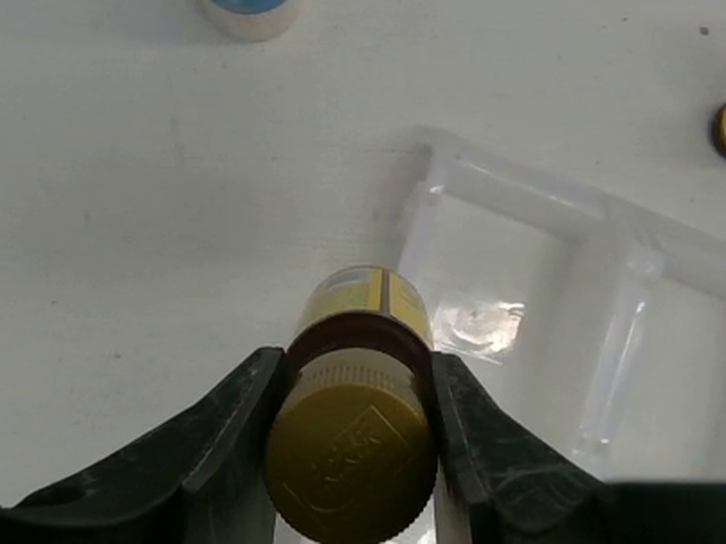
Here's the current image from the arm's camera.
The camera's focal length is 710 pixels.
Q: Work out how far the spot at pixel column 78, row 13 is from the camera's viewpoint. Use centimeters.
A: About 42.4 cm from the camera.
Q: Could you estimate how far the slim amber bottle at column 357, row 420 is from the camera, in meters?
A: 0.107 m.
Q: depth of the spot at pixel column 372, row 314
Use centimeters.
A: Roughly 14.0 cm.
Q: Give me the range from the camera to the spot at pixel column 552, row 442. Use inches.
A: Roughly 14.3 in from the viewpoint.
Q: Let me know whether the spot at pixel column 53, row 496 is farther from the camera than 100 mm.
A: nope
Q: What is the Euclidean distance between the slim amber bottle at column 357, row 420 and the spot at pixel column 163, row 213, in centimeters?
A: roughly 33.7 cm
